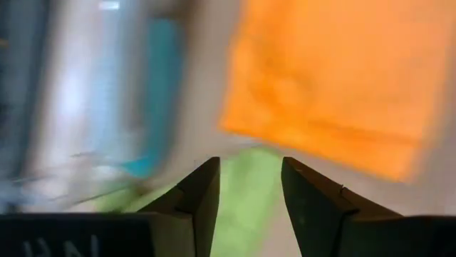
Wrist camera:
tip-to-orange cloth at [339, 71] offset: 7 centimetres right / 4 centimetres up / 8 centimetres forward.
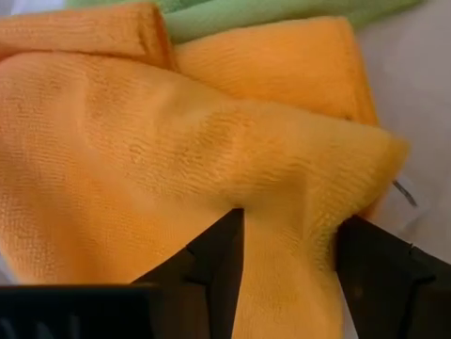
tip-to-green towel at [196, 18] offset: 4 centimetres left / 7 centimetres up / 4 centimetres forward.
